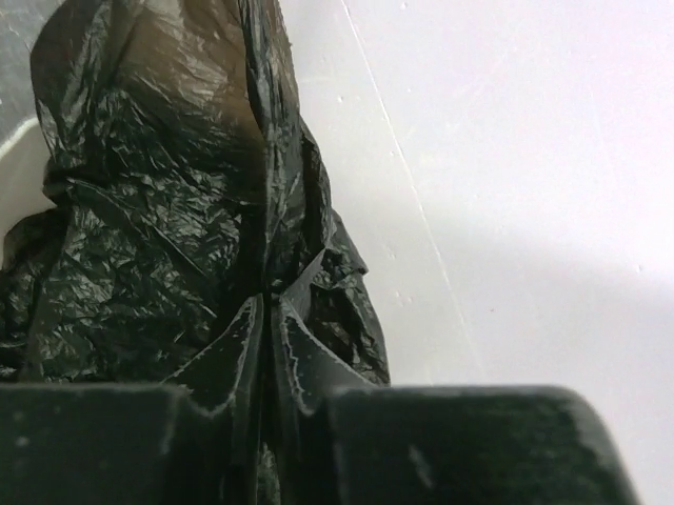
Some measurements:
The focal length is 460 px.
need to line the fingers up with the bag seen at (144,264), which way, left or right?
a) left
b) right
a)
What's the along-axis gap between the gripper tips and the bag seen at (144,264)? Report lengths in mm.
19 millimeters
